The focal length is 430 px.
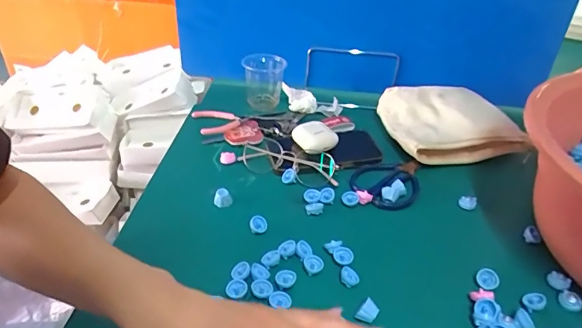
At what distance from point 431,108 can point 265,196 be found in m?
0.26

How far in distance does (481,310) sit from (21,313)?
0.84 m

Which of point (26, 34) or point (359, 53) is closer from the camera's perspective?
point (359, 53)

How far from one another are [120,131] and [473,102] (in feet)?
2.14

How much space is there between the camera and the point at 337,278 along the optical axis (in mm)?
408

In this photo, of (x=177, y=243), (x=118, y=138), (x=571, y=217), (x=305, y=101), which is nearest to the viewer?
(x=571, y=217)

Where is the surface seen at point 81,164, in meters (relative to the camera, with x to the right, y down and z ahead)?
(-0.405, 0.002, 0.835)

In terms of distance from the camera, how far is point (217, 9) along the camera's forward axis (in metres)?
0.66

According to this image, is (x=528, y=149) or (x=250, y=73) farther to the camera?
(x=250, y=73)

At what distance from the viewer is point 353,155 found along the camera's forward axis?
56.0 cm

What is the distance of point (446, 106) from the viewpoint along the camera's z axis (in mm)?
580

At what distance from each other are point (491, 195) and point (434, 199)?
0.07 meters

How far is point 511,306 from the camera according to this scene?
0.39 metres

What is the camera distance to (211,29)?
68.2 cm

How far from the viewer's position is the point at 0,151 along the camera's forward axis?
0.32m

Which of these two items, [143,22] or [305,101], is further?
[143,22]

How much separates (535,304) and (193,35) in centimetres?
58.6

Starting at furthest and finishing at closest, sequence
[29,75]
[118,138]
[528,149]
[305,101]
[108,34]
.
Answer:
[108,34], [29,75], [118,138], [305,101], [528,149]

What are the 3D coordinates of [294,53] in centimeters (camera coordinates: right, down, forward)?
(0.6, -18.5, 72.5)

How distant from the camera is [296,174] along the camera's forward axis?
0.52 meters

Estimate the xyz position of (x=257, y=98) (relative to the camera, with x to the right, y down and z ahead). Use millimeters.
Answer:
(-54, -106, 703)

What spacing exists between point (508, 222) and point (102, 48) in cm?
113.7

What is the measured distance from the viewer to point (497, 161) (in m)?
0.58
